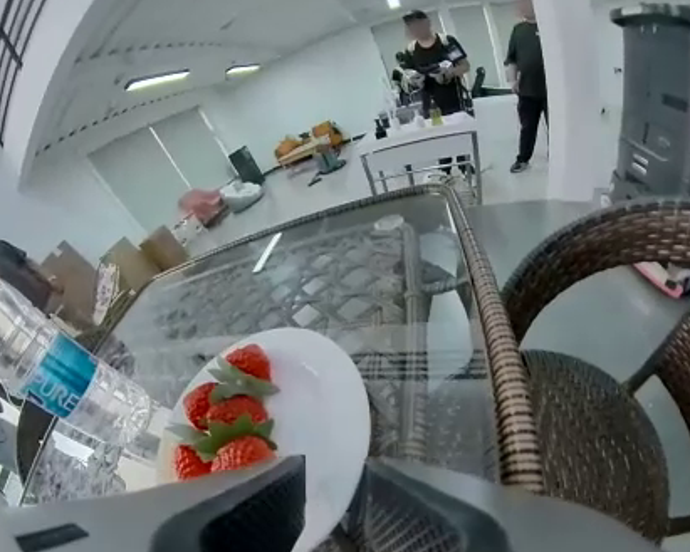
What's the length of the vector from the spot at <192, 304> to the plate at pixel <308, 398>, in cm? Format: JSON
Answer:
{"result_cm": 24.4}
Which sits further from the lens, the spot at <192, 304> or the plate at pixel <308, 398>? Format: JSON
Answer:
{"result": "spot at <192, 304>"}
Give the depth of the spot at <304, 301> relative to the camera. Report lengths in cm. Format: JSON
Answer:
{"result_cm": 22.8}
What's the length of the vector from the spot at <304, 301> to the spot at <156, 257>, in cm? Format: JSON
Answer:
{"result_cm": 429.4}
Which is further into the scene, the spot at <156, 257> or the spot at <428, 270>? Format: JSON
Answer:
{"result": "spot at <156, 257>"}
